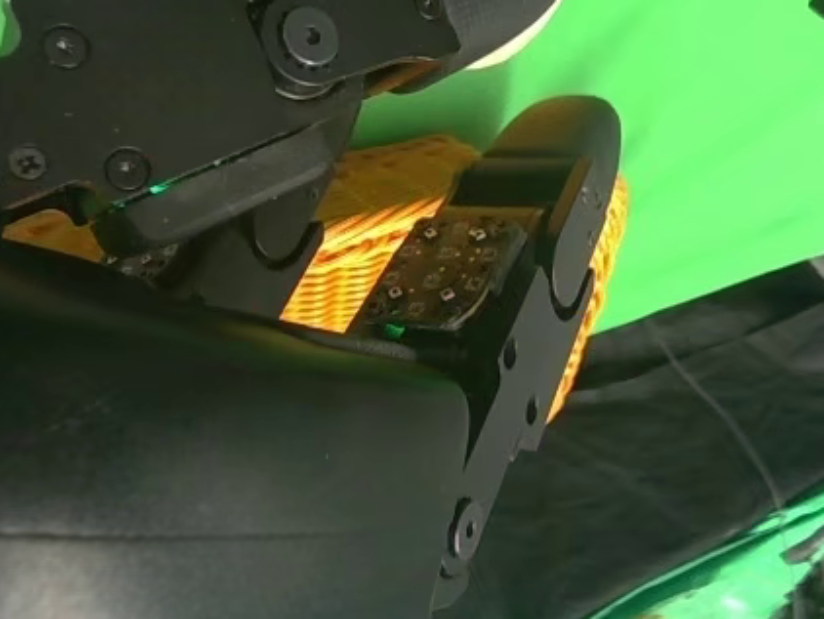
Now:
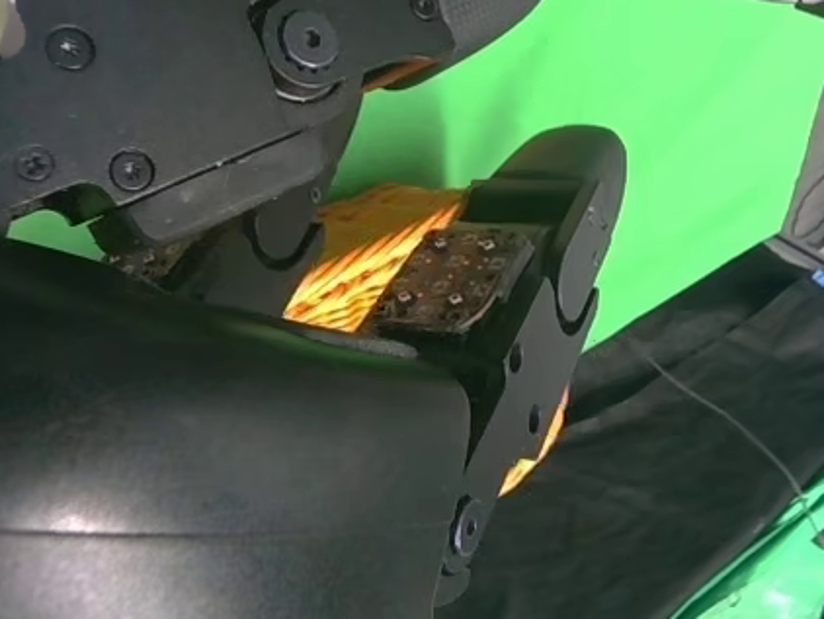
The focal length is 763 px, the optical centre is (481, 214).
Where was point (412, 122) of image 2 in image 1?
[478, 78]
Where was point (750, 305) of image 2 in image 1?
[776, 312]
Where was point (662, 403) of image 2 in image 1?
[666, 390]
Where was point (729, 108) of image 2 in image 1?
[807, 122]
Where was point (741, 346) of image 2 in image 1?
[757, 352]
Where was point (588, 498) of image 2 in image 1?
[571, 465]
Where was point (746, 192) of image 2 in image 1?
[803, 209]
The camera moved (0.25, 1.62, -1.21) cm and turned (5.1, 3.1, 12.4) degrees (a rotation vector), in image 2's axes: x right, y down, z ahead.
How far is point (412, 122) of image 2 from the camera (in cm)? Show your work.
Match in image 1: (478, 78)
Lens distortion: small
Corrected for the turn = (478, 78) rotated by (-5.1, -3.1, -12.4) degrees = (416, 155)
Shift in y = 155 − 122 = 33 px
Pixels from centre = 155 − 214 = -59 px
Depth = (focal length × move down − pixels from centre × move ahead) / shift = (763 × 1.62 − (-59) × (-1.21)) / 33 = (1236.06 − 71.39) / 33 = 1164.67 / 33 = 35.3 cm
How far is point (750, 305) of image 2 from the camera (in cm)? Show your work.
Match in image 1: (776, 312)
Lens distortion: small
Corrected for the turn = (776, 312) rotated by (-5.1, -3.1, -12.4) degrees = (754, 318)
Shift in y = 318 − 305 = 13 px
Pixels from centre = 318 − 214 = 104 px
Depth = (focal length × move down − pixels from centre × move ahead) / shift = (763 × 1.62 − 104 × (-1.21)) / 13 = (1236.06 − (-125.84)) / 13 = 1361.9 / 13 = 104.8 cm
